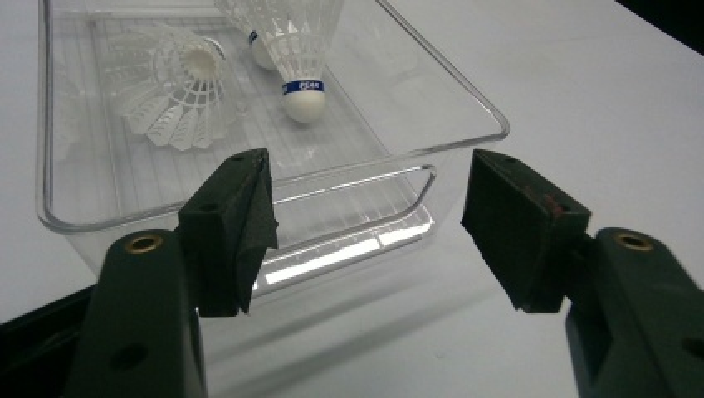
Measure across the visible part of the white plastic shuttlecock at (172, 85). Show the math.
Physical size ≈ 7.0 cm
Edges: (113, 109), (227, 64)
Size in the image = √((227 - 113)² + (109 - 64)²) = 123 px
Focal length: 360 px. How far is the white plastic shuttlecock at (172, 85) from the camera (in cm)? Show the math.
Distance from the camera = focal length × physical size / size in the image = 360 × 7.0 / 123 = 20.5 cm
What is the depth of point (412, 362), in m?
0.156
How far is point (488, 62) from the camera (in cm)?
34.9
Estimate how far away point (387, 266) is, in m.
0.184
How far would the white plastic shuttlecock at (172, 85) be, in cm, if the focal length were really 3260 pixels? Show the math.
Distance from the camera = focal length × physical size / size in the image = 3260 × 7.0 / 123 = 185.5 cm
